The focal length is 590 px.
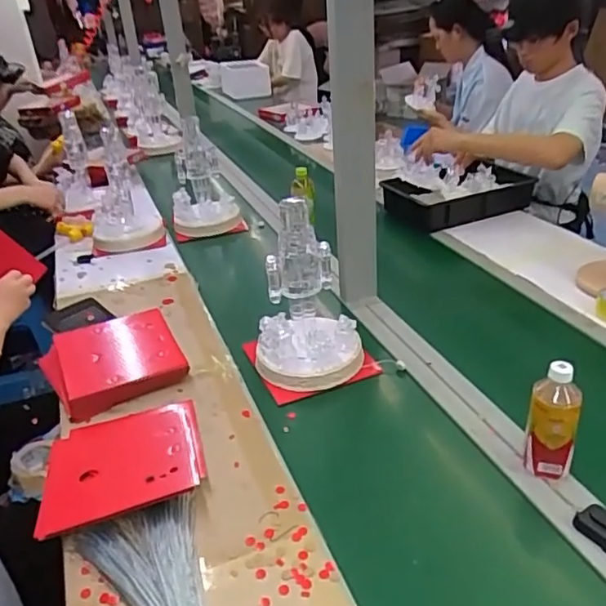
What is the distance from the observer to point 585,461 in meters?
1.095

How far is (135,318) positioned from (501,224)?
108.6cm

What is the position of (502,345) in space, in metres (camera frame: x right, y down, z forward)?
(0.483, 0.104, 1.437)

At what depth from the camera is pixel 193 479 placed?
0.887 m

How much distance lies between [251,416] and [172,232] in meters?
0.934

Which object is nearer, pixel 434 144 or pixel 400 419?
pixel 400 419

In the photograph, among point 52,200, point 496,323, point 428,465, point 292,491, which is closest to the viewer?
point 292,491

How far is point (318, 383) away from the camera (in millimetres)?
1108

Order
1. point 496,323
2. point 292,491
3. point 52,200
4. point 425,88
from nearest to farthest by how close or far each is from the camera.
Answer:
point 292,491 → point 496,323 → point 52,200 → point 425,88

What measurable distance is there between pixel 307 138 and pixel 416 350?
184.6 centimetres

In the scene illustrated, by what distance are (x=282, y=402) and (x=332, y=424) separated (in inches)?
4.08

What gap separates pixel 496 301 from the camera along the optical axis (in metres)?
1.466

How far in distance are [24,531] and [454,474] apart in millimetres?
814

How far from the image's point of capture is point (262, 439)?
1011 millimetres

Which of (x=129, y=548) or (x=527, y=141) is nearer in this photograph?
(x=129, y=548)

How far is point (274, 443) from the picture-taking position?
3.282 feet

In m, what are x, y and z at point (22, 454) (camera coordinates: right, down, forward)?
(-0.629, 0.339, 1.331)

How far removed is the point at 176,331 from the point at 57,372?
253 millimetres

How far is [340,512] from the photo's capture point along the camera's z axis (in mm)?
1000

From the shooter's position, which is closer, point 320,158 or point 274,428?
point 274,428

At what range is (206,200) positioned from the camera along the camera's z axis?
6.089 feet

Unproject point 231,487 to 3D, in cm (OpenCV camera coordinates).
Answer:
(-11.0, 28.6, 91.8)

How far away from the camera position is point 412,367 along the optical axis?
1.167 meters
